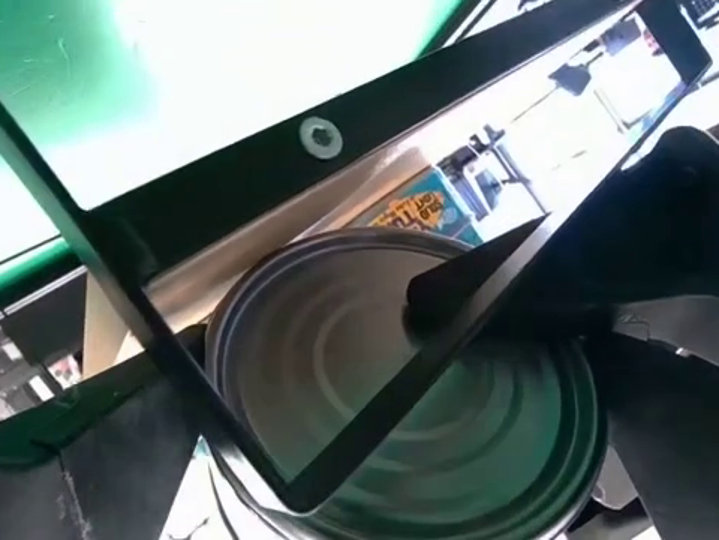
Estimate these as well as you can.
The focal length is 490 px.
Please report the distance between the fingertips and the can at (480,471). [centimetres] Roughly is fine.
Distance is 3 cm.
